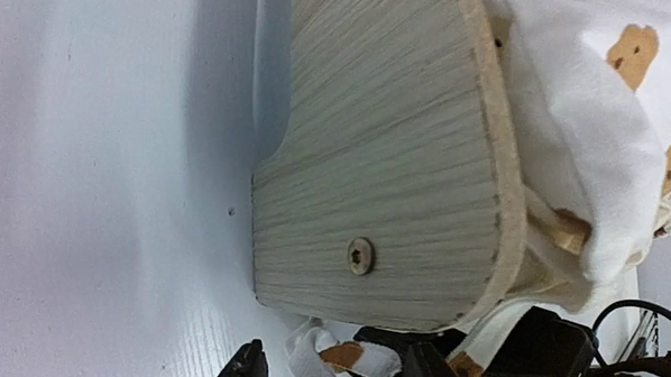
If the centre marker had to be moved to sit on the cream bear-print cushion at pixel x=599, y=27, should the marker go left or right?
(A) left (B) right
(B) right

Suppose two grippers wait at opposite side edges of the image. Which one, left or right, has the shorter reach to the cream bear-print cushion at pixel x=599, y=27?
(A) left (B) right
(B) right

